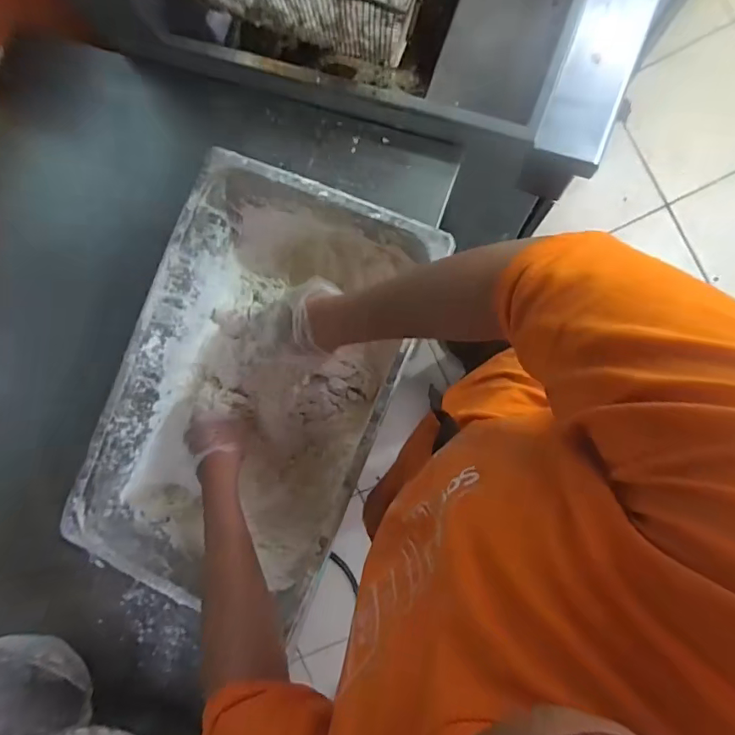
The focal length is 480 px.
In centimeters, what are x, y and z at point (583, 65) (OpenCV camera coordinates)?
(28.4, -39.6, 63.5)

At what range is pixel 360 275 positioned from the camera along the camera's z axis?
69.0 cm

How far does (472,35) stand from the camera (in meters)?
0.734

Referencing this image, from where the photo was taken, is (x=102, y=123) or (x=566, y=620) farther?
(x=102, y=123)

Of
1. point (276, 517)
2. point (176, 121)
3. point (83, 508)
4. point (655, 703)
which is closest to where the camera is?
point (655, 703)

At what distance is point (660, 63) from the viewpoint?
1.372m

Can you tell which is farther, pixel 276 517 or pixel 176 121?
pixel 176 121

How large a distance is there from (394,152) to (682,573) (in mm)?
679

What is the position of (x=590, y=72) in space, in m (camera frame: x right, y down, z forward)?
(0.293, -0.387, 0.636)

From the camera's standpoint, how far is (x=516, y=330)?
13.07 inches

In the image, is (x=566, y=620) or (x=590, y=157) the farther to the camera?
(x=590, y=157)

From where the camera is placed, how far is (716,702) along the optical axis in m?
0.145

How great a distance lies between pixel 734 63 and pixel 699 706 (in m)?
1.763

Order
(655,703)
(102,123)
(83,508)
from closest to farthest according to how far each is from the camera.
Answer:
(655,703) < (83,508) < (102,123)

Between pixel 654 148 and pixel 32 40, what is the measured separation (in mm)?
1581

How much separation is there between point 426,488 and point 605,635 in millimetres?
228

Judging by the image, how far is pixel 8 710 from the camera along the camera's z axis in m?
0.713

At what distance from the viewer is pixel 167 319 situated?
62.8 cm

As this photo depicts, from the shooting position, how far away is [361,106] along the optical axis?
0.709 m

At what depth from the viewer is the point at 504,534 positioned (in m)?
0.265

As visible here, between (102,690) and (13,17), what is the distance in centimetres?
107.0

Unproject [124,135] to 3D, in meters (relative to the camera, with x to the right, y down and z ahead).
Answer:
(-0.403, -0.384, 0.804)

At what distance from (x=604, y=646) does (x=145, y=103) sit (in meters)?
0.991
